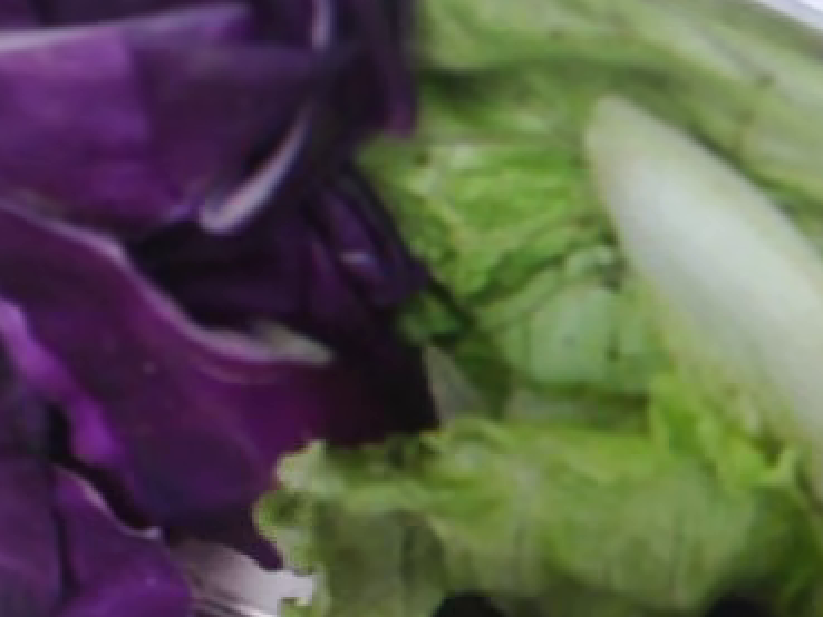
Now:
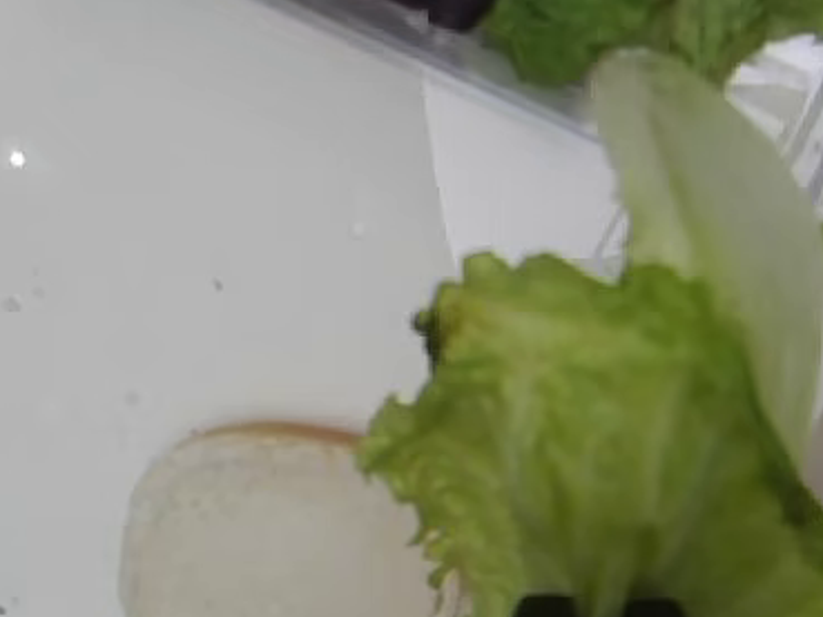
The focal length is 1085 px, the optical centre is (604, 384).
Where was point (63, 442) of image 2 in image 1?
out of view
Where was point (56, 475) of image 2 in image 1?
out of view
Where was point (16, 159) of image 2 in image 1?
out of view
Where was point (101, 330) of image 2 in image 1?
out of view
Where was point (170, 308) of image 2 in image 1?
out of view
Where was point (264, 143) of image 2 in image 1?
out of view
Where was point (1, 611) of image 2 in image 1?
out of view
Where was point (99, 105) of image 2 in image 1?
out of view
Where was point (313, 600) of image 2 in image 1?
out of view
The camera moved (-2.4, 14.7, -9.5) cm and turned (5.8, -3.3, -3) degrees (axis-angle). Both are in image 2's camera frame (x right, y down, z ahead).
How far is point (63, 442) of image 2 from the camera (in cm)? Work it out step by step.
Match in image 1: out of view, so can't triangulate
Depth by eye ≈ 28.3 cm
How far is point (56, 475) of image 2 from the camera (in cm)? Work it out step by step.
Match in image 1: out of view, so can't triangulate
Depth by eye ≈ 28.5 cm
